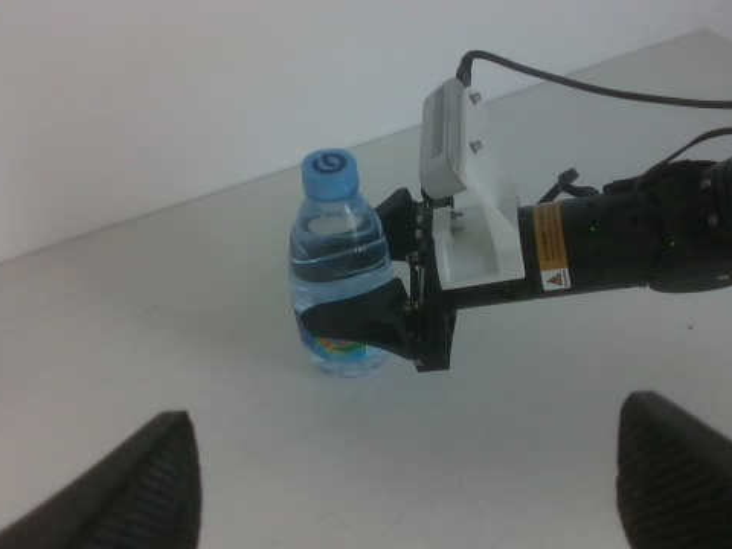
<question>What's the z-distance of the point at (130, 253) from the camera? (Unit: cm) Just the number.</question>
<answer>61.1</answer>
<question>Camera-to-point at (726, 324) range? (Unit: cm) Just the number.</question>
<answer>49.8</answer>
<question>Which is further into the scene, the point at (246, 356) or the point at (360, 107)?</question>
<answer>point at (360, 107)</answer>
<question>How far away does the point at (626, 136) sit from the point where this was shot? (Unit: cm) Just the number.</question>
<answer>68.0</answer>
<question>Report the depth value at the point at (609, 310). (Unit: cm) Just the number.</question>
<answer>51.8</answer>
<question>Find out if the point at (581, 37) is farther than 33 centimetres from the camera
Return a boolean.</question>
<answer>true</answer>
